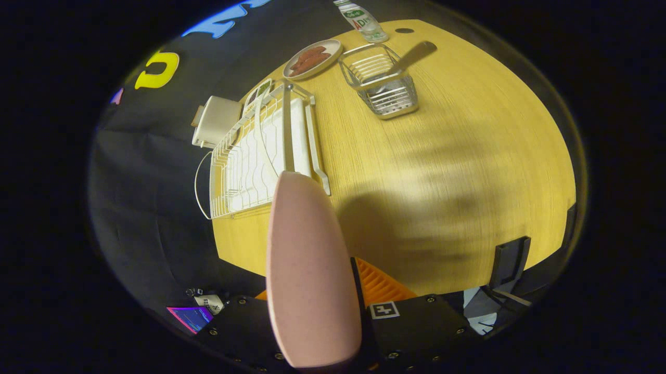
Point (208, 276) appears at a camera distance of 0.736 meters.
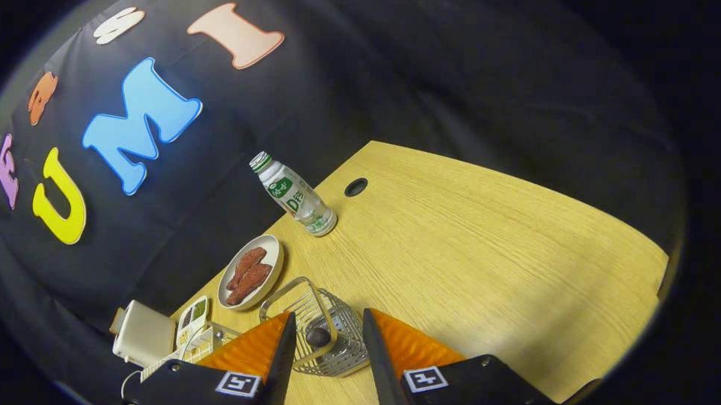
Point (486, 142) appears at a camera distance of 0.551 meters.
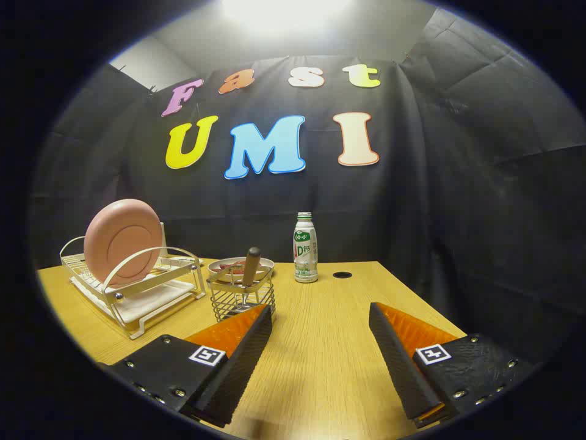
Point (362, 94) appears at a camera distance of 0.724 meters.
